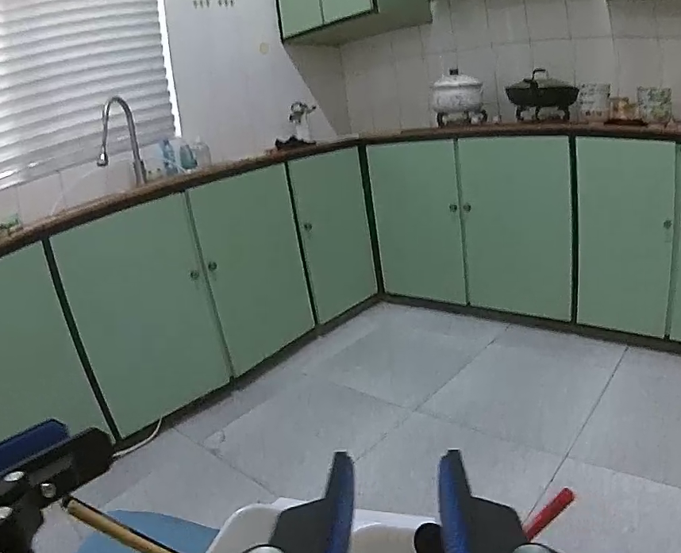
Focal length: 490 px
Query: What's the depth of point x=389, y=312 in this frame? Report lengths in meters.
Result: Around 2.226 meters.
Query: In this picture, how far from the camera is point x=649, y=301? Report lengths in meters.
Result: Around 1.450 meters.
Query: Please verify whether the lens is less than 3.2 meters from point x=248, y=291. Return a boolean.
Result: True
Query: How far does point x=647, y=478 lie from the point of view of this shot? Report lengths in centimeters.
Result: Around 94.6 centimeters.
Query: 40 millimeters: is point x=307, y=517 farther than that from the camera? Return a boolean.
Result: True
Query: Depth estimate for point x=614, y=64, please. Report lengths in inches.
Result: Around 67.5 inches.
